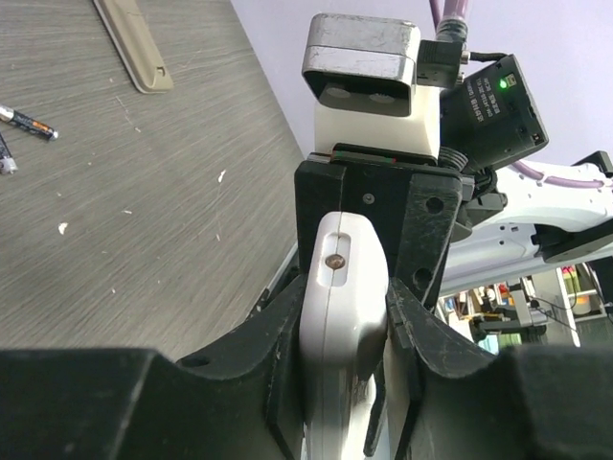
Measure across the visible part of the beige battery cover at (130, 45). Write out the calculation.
Real size ≈ 3.9 cm
Endpoints: (117, 52), (150, 36)
Size in the image = √((150 - 117)² + (52 - 36)²) = 37 px
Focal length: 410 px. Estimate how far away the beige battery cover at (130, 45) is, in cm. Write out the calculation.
Depth = focal length · real size / size in the image = 410 · 3.9 / 37 = 43.2 cm
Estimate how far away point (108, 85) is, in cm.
40.0
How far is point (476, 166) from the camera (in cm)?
25.4
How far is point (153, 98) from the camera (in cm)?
45.4
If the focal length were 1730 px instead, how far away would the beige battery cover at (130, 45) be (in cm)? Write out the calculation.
Depth = focal length · real size / size in the image = 1730 · 3.9 / 37 = 182.4 cm
